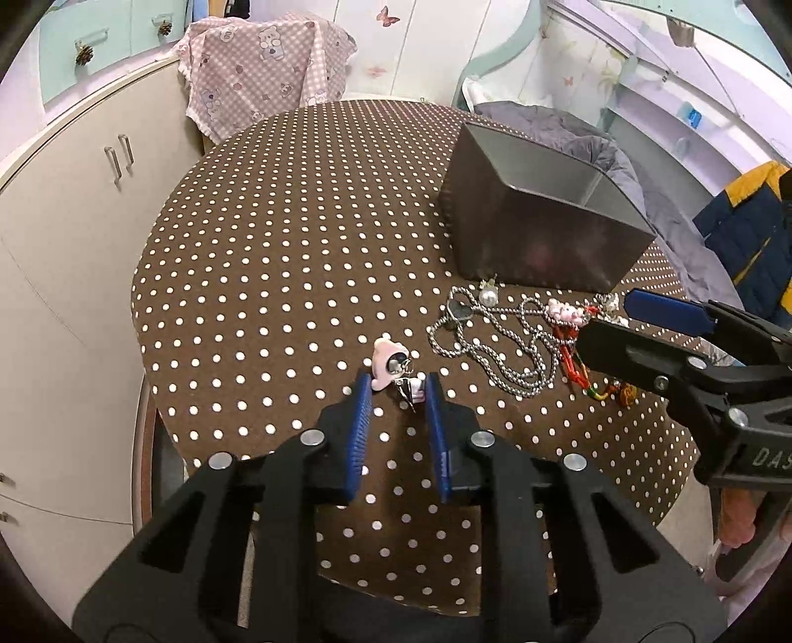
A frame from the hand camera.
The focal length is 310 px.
Between the pink charm @ (391, 358) and the pink checked cloth, the greater distance from the camera belongs to the pink checked cloth.
The width of the pink charm @ (391, 358) is 15 mm.
